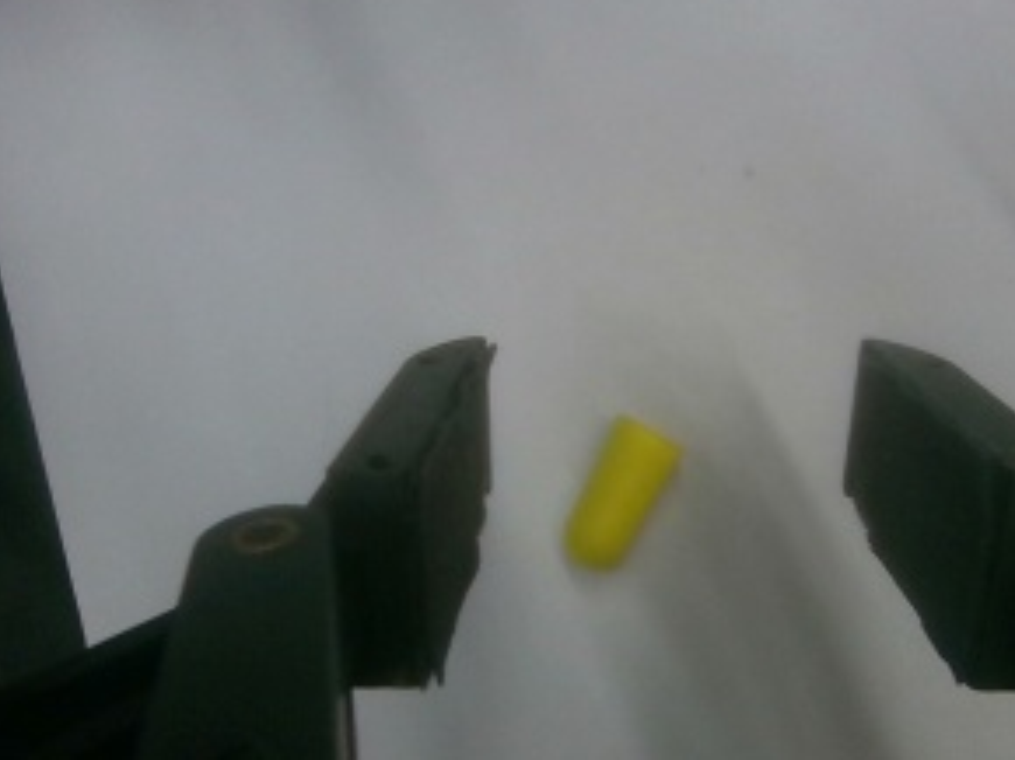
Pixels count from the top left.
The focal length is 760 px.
[request] I'd like to know the width of the small yellow foam earplug at (617, 492).
[reply] Around 1.1 cm
[request] Could you estimate how far the small yellow foam earplug at (617, 492) is from the camera?
[reply] Around 12.1 cm
[request] Estimate the actual length of the small yellow foam earplug at (617, 492).
[reply] Around 2.4 cm
